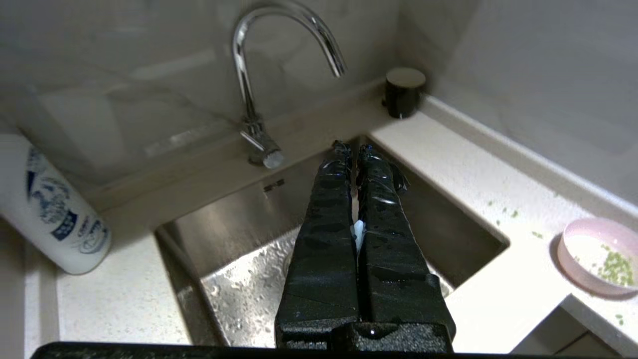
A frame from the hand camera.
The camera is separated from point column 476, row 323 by 17.6 inches.
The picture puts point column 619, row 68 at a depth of 18.5 inches.
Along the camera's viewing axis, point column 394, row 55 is 32.4 inches out.
